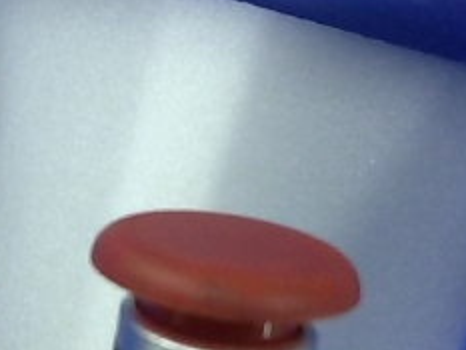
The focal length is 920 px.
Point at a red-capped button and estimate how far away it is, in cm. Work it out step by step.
Pixel: (221, 281)
Edges: (93, 257), (352, 305)
Apparent size = √((352 - 93)² + (305 - 257)²) = 263 px
Real size ≈ 3.8 cm
Distance = focal length · real size / apparent size = 920 · 3.8 / 263 = 13.3 cm
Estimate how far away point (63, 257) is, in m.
0.242
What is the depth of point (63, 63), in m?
0.234
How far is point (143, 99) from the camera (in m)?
0.236
